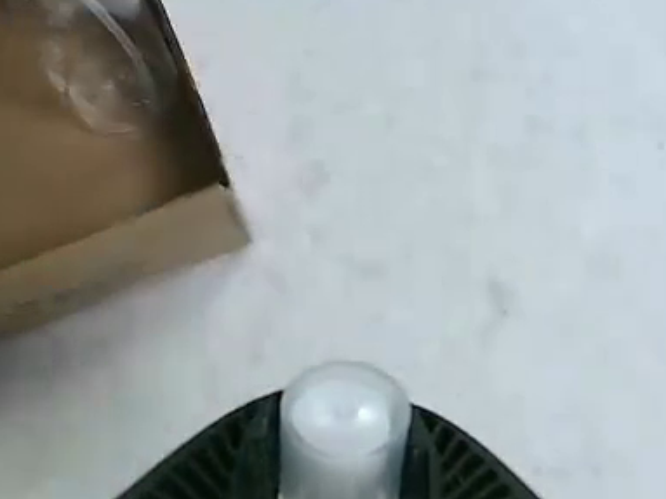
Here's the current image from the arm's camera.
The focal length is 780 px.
range to pixel [473, 400]:
259 mm
pixel [646, 286] depth from viewpoint:
264 mm
depth reading for pixel [379, 28]:
294 mm
pixel [18, 65] observed depth:
296 mm
depth of pixel [597, 362]:
259 mm
pixel [612, 159] camera range:
275 mm
